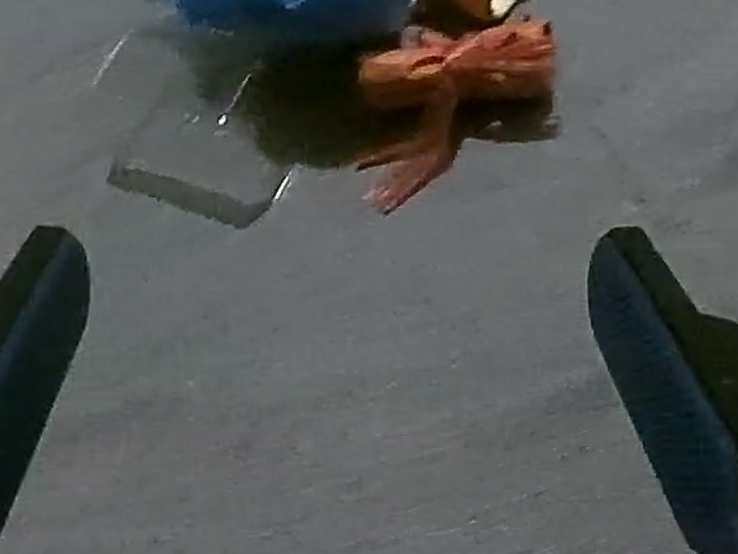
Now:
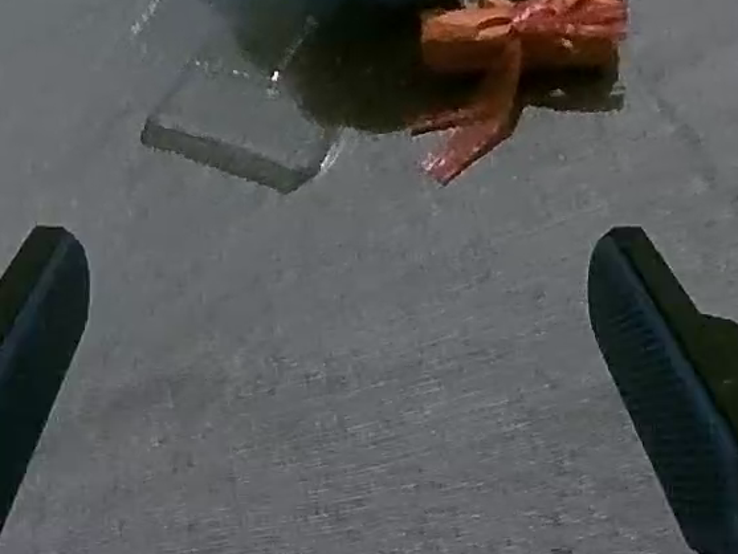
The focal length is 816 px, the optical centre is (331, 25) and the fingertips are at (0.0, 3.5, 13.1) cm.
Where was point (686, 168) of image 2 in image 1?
[619, 192]
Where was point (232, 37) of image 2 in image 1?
[189, 81]
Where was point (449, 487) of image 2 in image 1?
[389, 502]
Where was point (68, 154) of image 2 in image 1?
[41, 194]
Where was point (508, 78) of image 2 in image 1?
[444, 113]
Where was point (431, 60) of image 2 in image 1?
[370, 98]
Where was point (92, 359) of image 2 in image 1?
[76, 373]
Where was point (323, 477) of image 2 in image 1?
[271, 495]
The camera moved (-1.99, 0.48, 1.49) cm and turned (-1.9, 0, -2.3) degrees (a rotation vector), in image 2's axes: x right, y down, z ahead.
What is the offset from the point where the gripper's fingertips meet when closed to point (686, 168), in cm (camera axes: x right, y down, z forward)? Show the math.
In image 1: (619, 192)
Lens distortion: too large to triangulate
Depth ≈ 22.9 cm
Right of the camera ≈ 10.8 cm
Down from the camera ≈ 4.4 cm
From the fingertips = (right, down, depth) - fingertips = (10.8, 4.4, 22.9) - (0.0, 3.5, 13.1) = (10.8, 0.9, 9.8) cm
Between the fingers? no
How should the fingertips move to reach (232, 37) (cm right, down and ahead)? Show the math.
In image 1: (189, 81)
Lens distortion: small
Corrected for the turn = (189, 81) rotated by (1.9, 0, 2.3) degrees = (188, 48)
Parallax in x = 188 - 232 = -44 px
Pixels from centre = 188 - 331 = -143 px
Depth = (focal length × move right - pixels from centre × move ahead) / parallax = (816 × (-1.99) - (-143) × 1.49) / (-44) = (-1623.84 - (-213.07)) / (-44) = -1410.77 / (-44) = 32.1 cm
Right of the camera = (x - centre x) × depth / focal length = (232 - 331) × 32.1 / 816 = -3.9 cm
Down from the camera = (y - centre y) × depth / focal length = (37 - 25) × 32.1 / 816 = 0.5 cm
From the fingertips = (right, down, depth) - fingertips = (-3.9, 0.5, 32.1) - (0.0, 3.5, 13.1) = (-3.9, -3.0, 19.0) cm
Between the fingers? no
